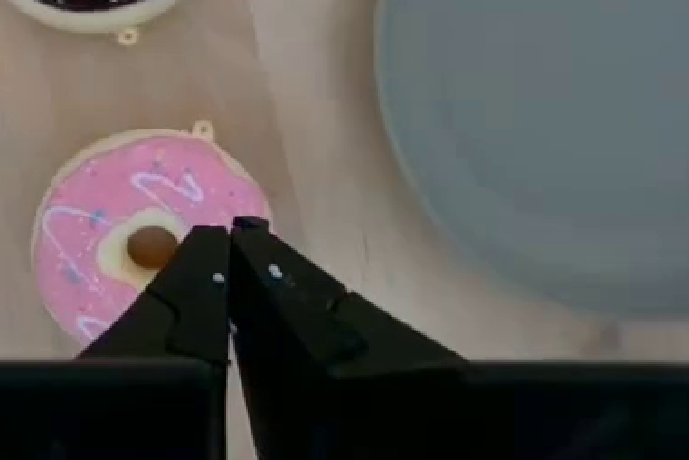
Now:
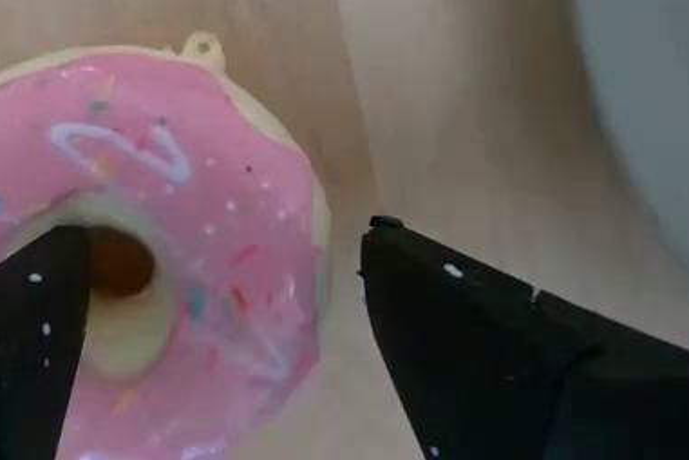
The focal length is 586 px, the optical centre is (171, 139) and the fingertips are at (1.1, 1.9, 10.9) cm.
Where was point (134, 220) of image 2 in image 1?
[174, 222]
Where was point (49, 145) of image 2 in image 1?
[131, 185]
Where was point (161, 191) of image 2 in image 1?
[188, 207]
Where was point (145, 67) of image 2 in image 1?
[178, 143]
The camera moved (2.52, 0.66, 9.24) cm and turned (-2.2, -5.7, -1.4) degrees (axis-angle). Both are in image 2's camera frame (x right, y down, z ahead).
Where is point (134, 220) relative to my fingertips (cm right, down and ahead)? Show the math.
Match in image 1: (174, 222)
Lens distortion: small
Corrected for the turn = (174, 222) rotated by (2.2, 5.7, 1.4) degrees = (231, 200)
Parallax in x = 231 - 134 = 97 px
Pixels from centre = 231 - 171 = 60 px
Depth = (focal length * move right - pixels from centre * move ahead) / parallax = (586 * 2.52 - 60 * 9.24) / 97 = (1476.72 - 554.4) / 97 = 922.32 / 97 = 9.5 cm
Right of the camera = (x - centre x) * depth / focal length = (134 - 171) * 9.5 / 586 = -0.6 cm
Down from the camera = (y - centre y) * depth / focal length = (220 - 139) * 9.5 / 586 = 1.3 cm
Offset = (right, down, depth) - fingertips = (-0.6, 1.3, 9.5) - (1.1, 1.9, 10.9) = (-1.7, -0.6, -1.4) cm
Between the fingers? yes
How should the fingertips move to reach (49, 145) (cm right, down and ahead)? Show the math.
Match in image 1: (131, 185)
Lens distortion: small
Corrected for the turn = (131, 185) rotated by (2.2, 5.7, 1.4) degrees = (189, 162)
Parallax in x = 189 - 49 = 140 px
Pixels from centre = 189 - 171 = 18 px
Depth = (focal length * move right - pixels from centre * move ahead) / parallax = (586 * 2.52 - 18 * 9.24) / 140 = (1476.72 - 166.32) / 140 = 1310.4 / 140 = 9.4 cm
Right of the camera = (x - centre x) * depth / focal length = (49 - 171) * 9.4 / 586 = -2.0 cm
Down from the camera = (y - centre y) * depth / focal length = (145 - 139) * 9.4 / 586 = 0.1 cm
Offset = (right, down, depth) - fingertips = (-2.0, 0.1, 9.4) - (1.1, 1.9, 10.9) = (-3.1, -1.8, -1.5) cm
Between the fingers? no
